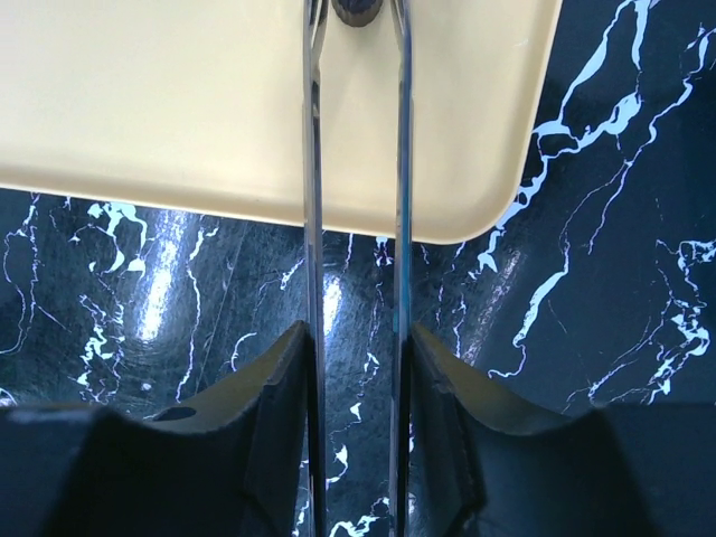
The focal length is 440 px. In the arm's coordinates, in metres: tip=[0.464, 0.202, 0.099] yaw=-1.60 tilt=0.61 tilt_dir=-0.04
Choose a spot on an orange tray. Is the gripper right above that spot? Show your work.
Orange tray: at (168, 113)
Going straight down, the gripper lands at: (358, 268)
Offset right in the picture ≈ -0.089 m
Offset up in the picture ≈ 0.078 m
Picture right, in the arm's axes = (cos(yaw), sin(yaw)) = (cos(-1.60), sin(-1.60)) = (-0.029, -1.000)
Picture up, in the arm's axes = (-sin(yaw), cos(yaw)) = (1.000, -0.029)
Move = offset right * picture right + offset up * picture up = -0.089 * (-0.029, -1.000) + 0.078 * (1.000, -0.029) = (0.081, 0.087) m
New position = tip + move = (0.464, 0.202) + (0.081, 0.087) = (0.545, 0.289) m
Distance to move = sqrt(0.081^2 + 0.087^2) = 0.119 m
Lined up (within 0.02 m)? 0.119 >= 0.02, so no
